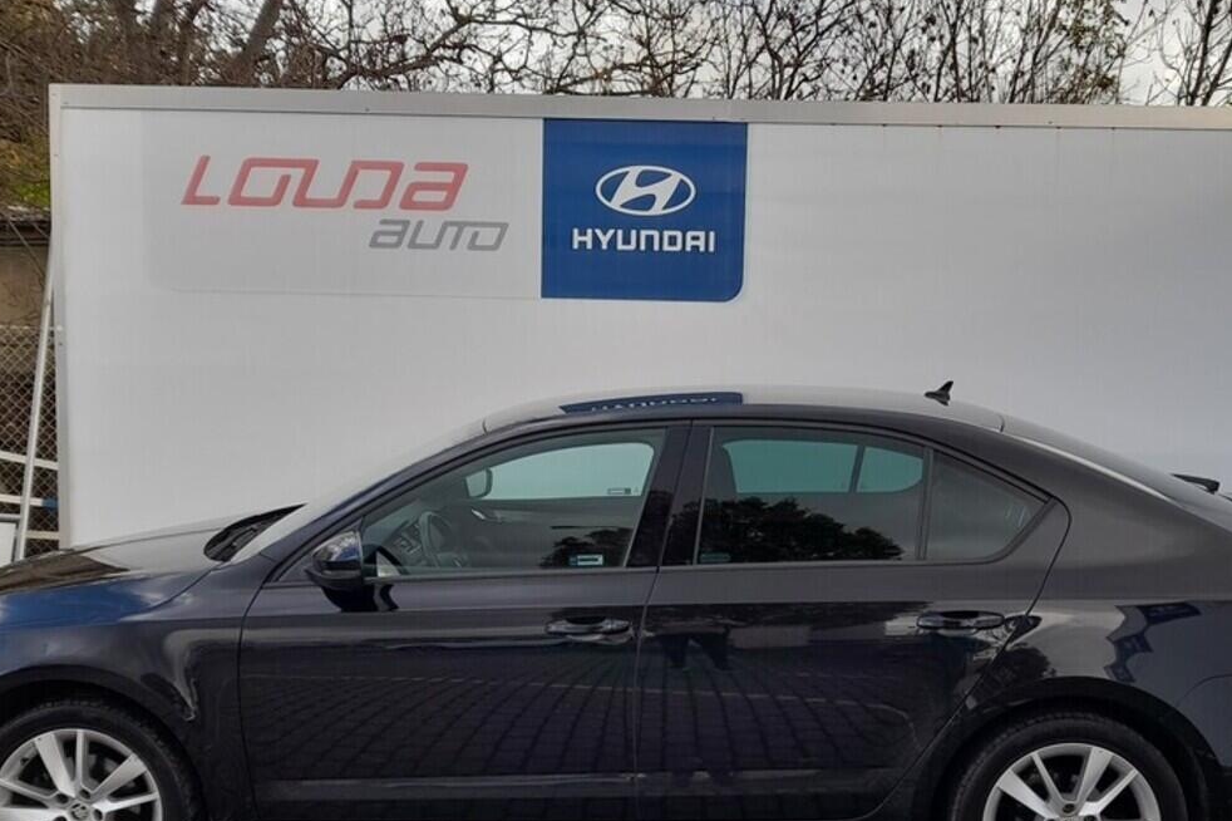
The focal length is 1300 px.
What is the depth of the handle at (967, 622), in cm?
345.9
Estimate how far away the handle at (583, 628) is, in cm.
345.9
